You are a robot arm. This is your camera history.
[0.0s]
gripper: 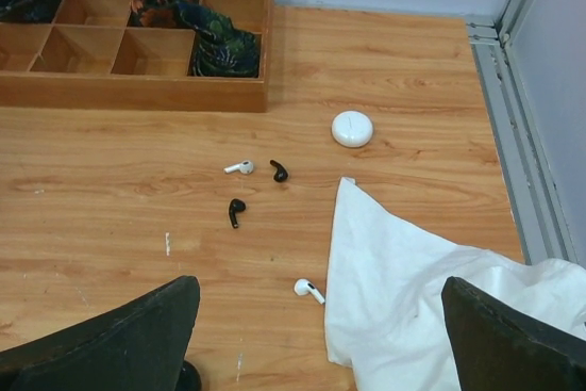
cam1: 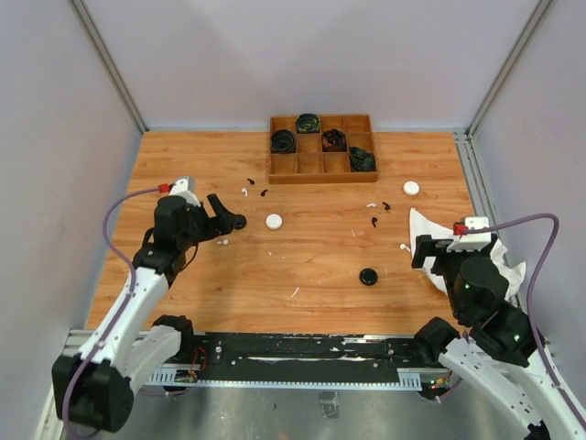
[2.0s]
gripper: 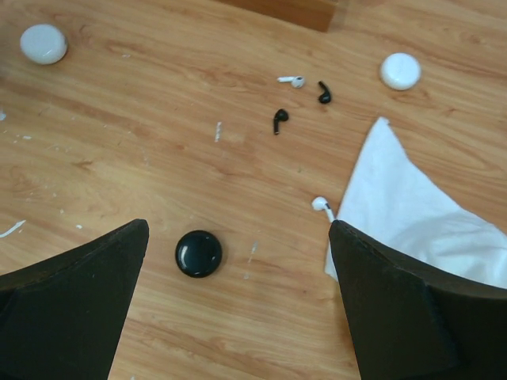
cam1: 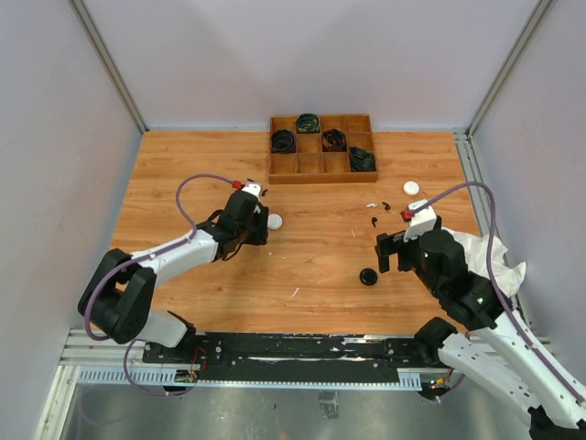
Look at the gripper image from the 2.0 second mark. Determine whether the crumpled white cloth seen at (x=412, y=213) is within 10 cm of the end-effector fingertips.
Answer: No.
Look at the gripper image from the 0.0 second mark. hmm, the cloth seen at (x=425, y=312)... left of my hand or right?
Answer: Right.
